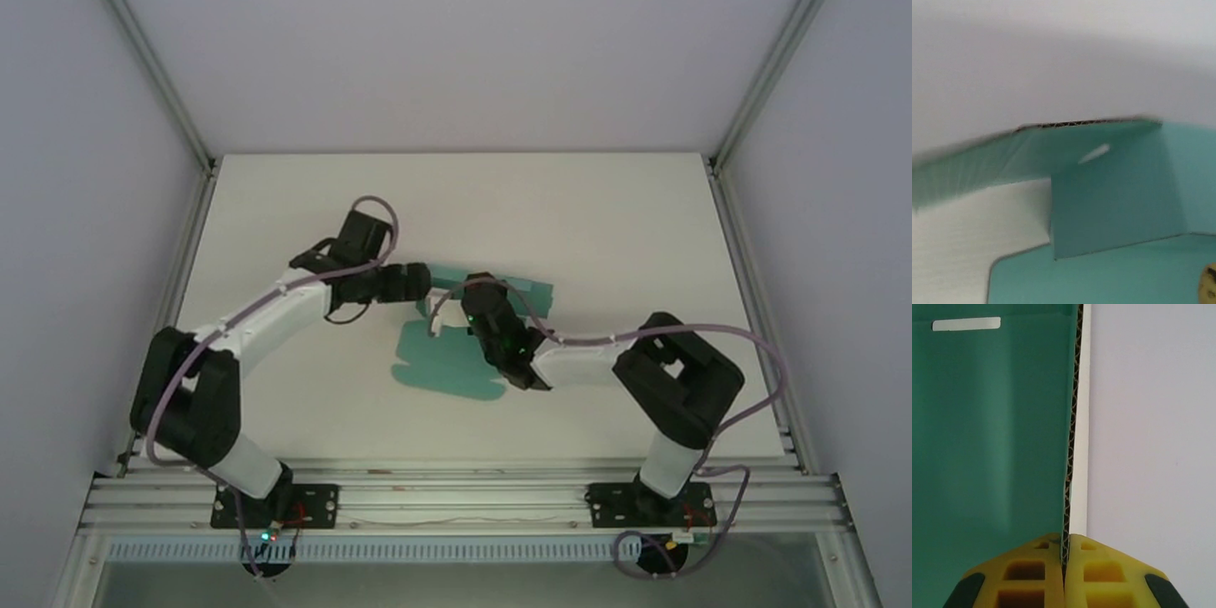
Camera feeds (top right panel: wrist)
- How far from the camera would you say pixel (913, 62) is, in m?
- Estimated at 0.18 m.
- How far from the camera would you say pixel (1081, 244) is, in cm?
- 15 cm, roughly.
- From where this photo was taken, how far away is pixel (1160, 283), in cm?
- It's 23 cm away.
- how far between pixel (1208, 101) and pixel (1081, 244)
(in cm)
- Around 17 cm, point to point.
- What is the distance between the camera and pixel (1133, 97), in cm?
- Roughly 23 cm.
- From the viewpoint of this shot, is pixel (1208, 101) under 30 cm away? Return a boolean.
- true
